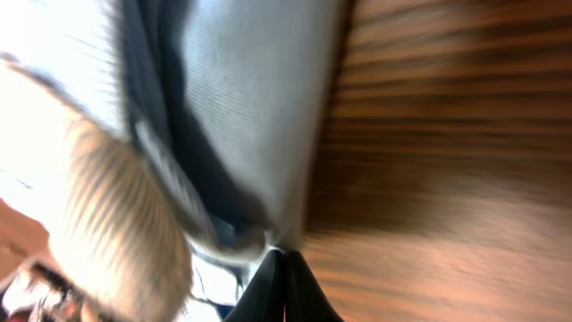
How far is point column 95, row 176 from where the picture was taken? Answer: I'd say 3.7 inches.
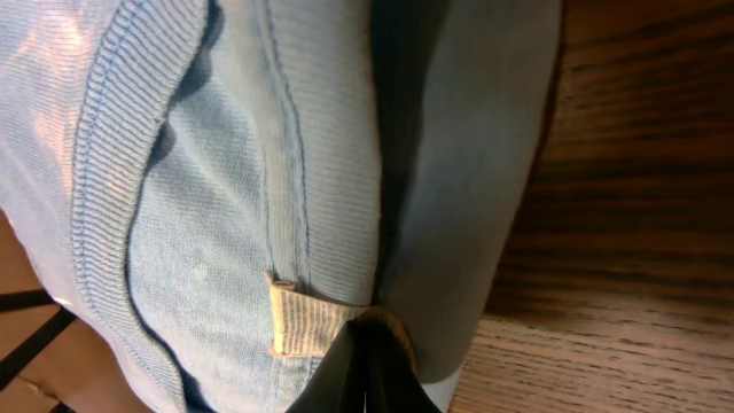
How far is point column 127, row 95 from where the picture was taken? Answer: I'd say 2.9 inches.
